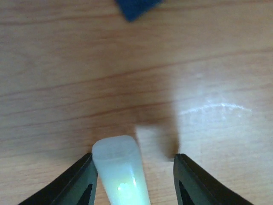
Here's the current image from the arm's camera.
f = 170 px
Find the distance between the pale tube @ (x=121, y=171) and the spot at pixel (x=171, y=179). In centimetres, please.
4 centimetres
Find the distance between the spot at pixel (x=153, y=121) and the spot at pixel (x=171, y=55). In centimetres, please.
3 centimetres
Find the distance between the spot at pixel (x=23, y=167) and the spot at pixel (x=123, y=144). In centimetres, please.
6 centimetres
Find the distance between the spot at pixel (x=217, y=158) and the spot at pixel (x=164, y=170). In centimetres, please.
3 centimetres
which one is more distant the spot at pixel (x=171, y=179) or the pale tube @ (x=121, y=171)
the spot at pixel (x=171, y=179)
which one is more distant the spot at pixel (x=171, y=55) or the spot at pixel (x=23, y=167)
the spot at pixel (x=23, y=167)
